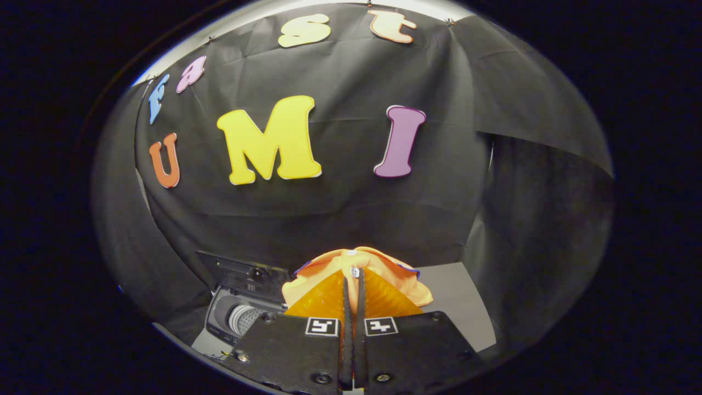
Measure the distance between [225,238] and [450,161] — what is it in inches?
41.77

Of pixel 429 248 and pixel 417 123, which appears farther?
pixel 429 248

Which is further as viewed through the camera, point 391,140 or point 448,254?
point 448,254

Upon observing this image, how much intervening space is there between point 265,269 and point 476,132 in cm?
84.6

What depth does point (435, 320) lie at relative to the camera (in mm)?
56

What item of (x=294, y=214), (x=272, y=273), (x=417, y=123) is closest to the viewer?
(x=272, y=273)

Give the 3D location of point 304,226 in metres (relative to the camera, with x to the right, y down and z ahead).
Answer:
(-0.203, 0.120, 0.665)

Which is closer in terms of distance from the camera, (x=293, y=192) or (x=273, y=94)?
(x=273, y=94)

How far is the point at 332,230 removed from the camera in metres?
0.685

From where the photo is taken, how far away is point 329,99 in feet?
1.470

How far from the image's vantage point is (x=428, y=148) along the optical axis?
21.63 inches

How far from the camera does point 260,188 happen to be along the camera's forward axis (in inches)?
22.52

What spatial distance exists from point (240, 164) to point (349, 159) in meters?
0.386

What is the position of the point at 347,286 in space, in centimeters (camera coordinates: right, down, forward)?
(-0.6, 6.9, 10.9)

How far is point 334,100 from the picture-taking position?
45.3 centimetres

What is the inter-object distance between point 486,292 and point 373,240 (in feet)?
1.955

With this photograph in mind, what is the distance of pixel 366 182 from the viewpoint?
604mm

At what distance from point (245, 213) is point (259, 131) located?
1.228 feet

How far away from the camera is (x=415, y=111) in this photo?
0.485m

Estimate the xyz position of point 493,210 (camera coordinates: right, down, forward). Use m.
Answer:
(0.518, 0.047, 0.515)

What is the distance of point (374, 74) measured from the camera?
415 millimetres

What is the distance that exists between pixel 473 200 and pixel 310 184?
64.4cm

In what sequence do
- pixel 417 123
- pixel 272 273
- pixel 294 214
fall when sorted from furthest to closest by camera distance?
pixel 294 214, pixel 417 123, pixel 272 273
